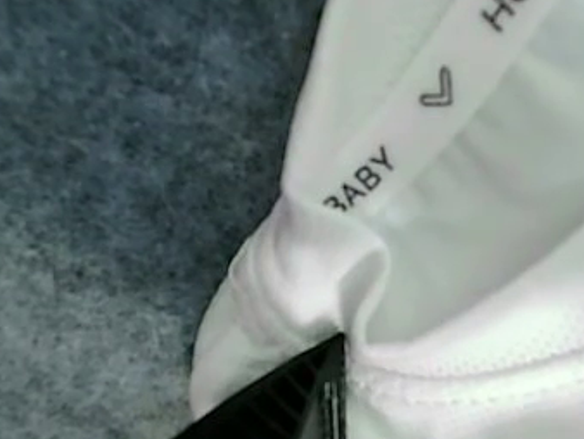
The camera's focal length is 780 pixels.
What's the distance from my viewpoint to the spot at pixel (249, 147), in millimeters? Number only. 99
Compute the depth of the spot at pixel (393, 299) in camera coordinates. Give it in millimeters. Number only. 107
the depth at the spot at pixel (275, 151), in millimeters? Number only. 99
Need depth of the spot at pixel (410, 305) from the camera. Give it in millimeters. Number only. 106
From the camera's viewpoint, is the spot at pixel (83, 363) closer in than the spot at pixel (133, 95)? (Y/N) N
